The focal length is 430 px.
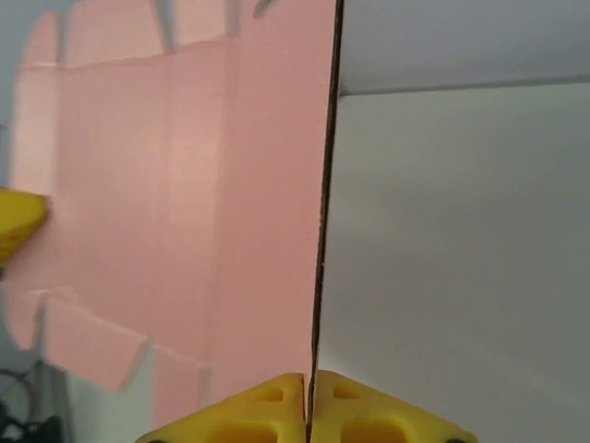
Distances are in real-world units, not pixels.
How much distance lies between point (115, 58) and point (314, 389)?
231mm

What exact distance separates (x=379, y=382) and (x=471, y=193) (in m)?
0.23

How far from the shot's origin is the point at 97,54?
25.1cm

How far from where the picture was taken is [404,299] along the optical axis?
39.6 cm

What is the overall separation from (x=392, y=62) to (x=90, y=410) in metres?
0.72

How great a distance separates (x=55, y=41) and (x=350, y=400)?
28.9cm

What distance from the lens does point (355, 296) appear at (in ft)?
1.43

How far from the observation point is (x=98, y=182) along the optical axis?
252mm

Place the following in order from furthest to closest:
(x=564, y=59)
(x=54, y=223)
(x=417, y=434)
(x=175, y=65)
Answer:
(x=564, y=59), (x=54, y=223), (x=175, y=65), (x=417, y=434)

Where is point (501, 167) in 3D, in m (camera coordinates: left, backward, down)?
(-0.221, -0.450, -0.058)

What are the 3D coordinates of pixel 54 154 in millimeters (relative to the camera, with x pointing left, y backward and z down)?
(153, -272, -43)

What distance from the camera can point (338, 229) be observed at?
53.9 centimetres

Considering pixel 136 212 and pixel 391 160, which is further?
pixel 391 160

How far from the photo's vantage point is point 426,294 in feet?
1.27

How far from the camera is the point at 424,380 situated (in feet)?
1.07

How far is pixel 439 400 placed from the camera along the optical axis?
0.31m

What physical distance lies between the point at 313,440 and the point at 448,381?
0.29 meters

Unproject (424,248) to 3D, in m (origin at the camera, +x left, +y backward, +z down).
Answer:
(-0.131, -0.429, 0.028)

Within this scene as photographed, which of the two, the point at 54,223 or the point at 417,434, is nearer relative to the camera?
the point at 417,434

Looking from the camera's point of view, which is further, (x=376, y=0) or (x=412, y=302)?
(x=376, y=0)

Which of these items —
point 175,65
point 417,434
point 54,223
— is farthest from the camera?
point 54,223

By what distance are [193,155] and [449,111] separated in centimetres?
48.0

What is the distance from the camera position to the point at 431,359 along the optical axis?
1.103 ft
